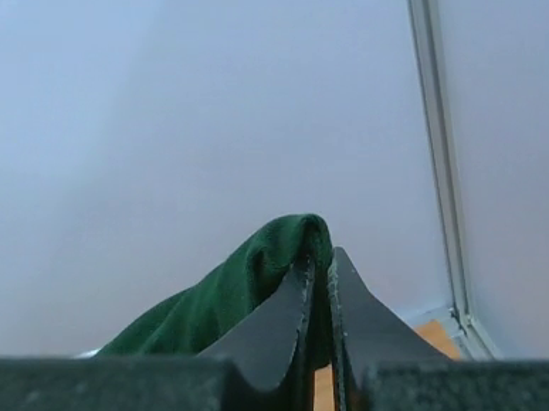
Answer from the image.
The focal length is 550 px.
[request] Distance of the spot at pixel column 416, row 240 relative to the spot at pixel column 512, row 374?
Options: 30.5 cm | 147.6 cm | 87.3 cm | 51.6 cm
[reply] 87.3 cm
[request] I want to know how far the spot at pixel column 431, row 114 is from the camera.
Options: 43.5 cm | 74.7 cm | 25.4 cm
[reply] 74.7 cm
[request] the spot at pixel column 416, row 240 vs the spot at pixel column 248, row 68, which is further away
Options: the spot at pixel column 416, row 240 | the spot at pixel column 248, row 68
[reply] the spot at pixel column 416, row 240
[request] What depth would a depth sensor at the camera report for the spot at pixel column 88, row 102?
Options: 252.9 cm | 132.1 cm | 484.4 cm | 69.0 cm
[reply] 69.0 cm
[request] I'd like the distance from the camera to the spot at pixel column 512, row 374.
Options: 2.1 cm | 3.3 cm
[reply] 3.3 cm
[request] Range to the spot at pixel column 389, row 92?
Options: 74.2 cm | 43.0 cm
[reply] 74.2 cm
